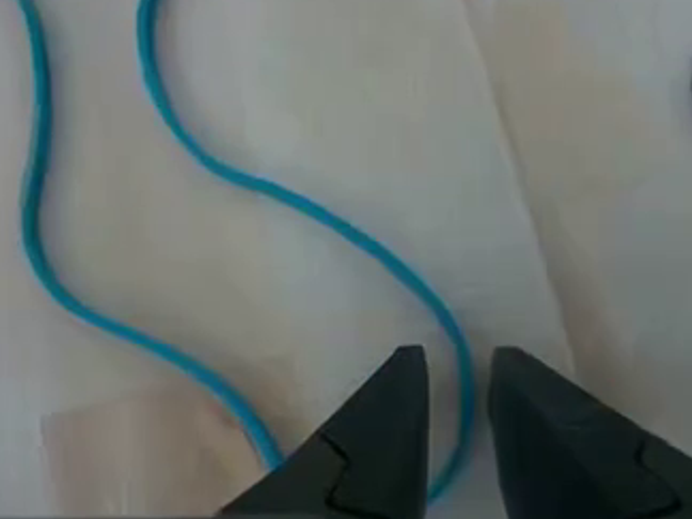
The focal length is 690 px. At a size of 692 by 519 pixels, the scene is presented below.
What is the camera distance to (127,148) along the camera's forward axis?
0.12 metres

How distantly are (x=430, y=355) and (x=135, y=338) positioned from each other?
0.160 ft

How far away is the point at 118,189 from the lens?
4.82 inches

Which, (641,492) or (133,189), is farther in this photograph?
(133,189)

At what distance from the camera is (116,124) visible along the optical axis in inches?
4.90

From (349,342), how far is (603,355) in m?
0.04

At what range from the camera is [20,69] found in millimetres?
129

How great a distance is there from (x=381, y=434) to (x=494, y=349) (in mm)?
38

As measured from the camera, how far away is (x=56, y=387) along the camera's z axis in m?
0.12

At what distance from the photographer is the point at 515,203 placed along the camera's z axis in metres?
0.11

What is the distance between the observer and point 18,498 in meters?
0.12

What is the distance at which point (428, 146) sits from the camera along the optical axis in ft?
0.38

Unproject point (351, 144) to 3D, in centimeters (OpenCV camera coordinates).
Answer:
(0.1, -2.0, 11.8)

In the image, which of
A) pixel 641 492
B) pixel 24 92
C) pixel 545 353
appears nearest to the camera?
pixel 641 492

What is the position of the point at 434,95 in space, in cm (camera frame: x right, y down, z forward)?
(1.5, -2.8, 11.7)

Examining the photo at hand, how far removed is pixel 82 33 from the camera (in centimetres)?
12.8

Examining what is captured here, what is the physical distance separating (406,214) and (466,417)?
1.34 inches

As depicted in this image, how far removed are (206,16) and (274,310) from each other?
5.4 cm

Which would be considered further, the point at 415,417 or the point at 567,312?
the point at 567,312

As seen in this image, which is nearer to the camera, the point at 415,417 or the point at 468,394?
the point at 415,417

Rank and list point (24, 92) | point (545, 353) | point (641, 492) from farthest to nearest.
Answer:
point (24, 92)
point (545, 353)
point (641, 492)

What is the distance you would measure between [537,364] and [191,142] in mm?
69

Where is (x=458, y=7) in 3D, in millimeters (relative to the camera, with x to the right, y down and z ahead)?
(20, -44, 118)
